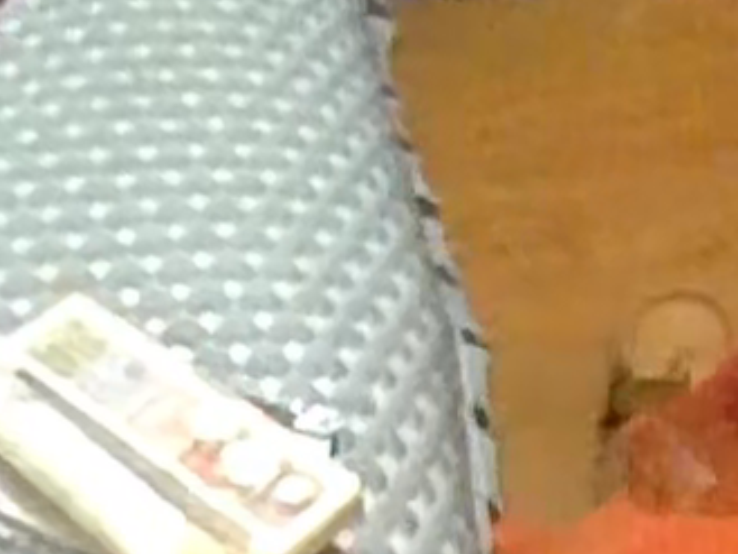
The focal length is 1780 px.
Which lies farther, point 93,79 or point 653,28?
point 653,28

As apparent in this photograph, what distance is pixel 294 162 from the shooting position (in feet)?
1.998

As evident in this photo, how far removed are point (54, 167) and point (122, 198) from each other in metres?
0.030

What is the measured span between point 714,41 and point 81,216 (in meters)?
1.045

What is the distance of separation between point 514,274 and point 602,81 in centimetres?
42.1

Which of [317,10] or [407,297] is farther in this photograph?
[317,10]

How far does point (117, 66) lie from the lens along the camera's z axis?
2.091 feet

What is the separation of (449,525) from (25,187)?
19.1cm

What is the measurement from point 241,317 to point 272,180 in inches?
2.66

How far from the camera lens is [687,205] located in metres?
1.496

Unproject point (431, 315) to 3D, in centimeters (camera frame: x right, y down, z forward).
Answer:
(2.0, 1.2, 57.5)

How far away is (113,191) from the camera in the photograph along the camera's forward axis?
0.589m

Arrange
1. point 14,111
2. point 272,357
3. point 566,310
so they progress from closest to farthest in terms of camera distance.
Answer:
point 272,357 → point 14,111 → point 566,310

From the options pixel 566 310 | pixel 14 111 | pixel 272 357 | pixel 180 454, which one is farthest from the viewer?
pixel 566 310

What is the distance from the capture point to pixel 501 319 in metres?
1.269

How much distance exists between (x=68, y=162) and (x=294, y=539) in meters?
0.198

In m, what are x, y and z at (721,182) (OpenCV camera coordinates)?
(0.290, -0.078, 1.453)

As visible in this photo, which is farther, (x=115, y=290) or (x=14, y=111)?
(x=14, y=111)

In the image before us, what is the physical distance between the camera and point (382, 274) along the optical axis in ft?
1.896

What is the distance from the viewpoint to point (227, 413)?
1.601 feet

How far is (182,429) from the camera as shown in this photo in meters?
0.487

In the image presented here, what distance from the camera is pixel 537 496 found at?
1.176 meters

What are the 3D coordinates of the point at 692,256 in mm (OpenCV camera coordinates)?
(279, -18, 1525)
